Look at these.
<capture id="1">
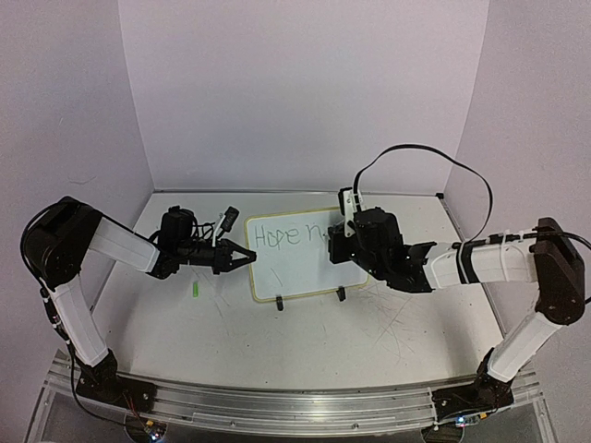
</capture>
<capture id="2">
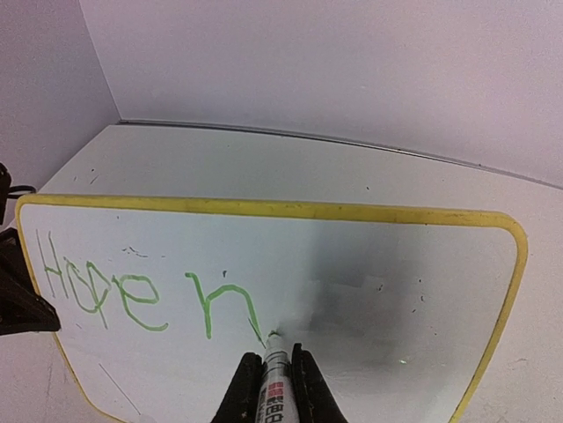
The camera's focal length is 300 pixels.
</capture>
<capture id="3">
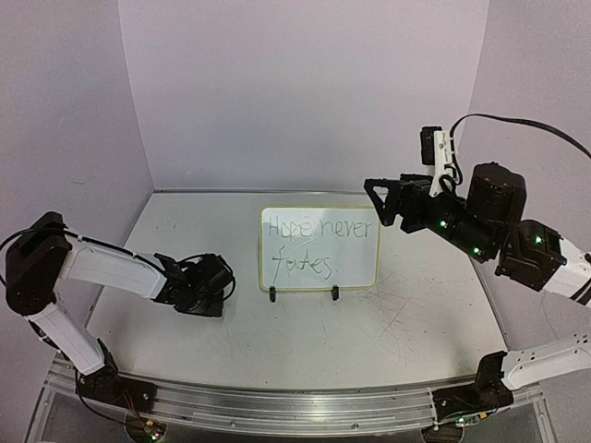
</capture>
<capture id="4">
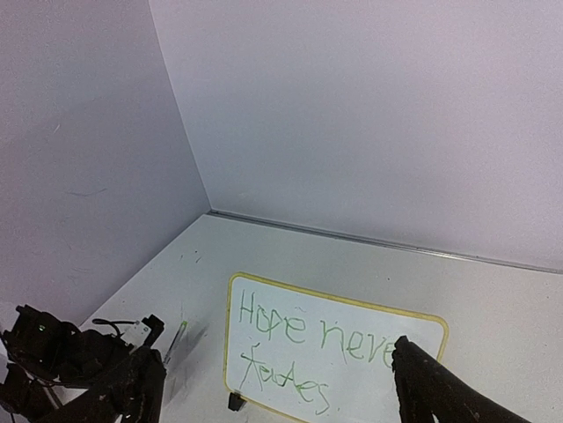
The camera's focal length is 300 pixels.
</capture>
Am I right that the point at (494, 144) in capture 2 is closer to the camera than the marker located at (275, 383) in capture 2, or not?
no

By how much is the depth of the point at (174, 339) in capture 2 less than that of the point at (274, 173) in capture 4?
66 centimeters

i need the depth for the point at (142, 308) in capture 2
approx. 15 centimeters

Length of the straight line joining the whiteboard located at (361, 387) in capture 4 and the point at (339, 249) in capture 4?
approx. 42 centimeters

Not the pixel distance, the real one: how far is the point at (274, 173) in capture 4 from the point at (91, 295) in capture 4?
approx. 61 centimeters

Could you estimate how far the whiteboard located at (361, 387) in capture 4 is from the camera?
approx. 33 centimeters

